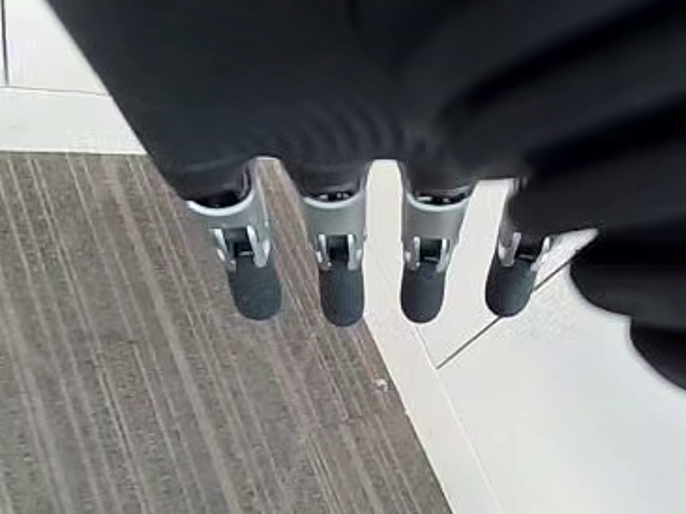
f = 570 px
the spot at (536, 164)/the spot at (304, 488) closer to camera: The spot at (536, 164).
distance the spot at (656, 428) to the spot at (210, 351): 469 mm.
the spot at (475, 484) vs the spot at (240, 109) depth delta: 579 mm.
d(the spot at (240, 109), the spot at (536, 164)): 41 mm.
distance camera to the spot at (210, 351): 657 mm.
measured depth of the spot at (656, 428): 450 mm.
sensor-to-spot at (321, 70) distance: 74 mm.
